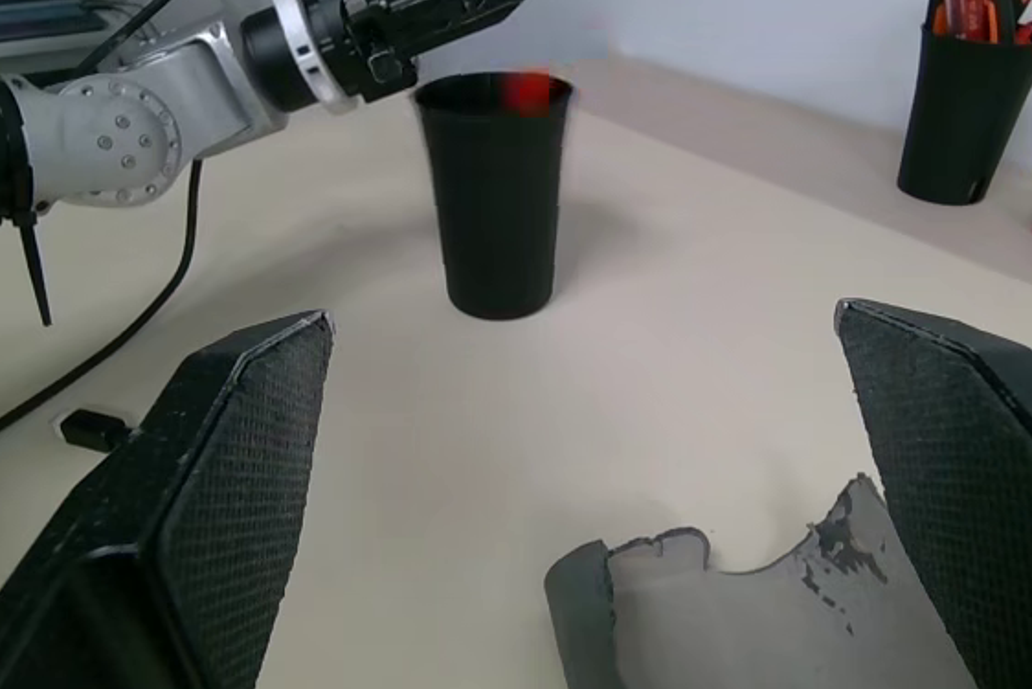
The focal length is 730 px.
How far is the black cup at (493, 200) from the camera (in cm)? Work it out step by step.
Real size ≈ 13.0 cm
Opposite edges: (493, 74), (493, 318)
Size in pixels = 318 - 74 = 244 px
Depth = focal length * real size / size in pixels = 730 * 13.0 / 244 = 38.9 cm
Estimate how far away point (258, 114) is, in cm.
34.3
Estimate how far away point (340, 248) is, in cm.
46.2
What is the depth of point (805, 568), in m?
0.240
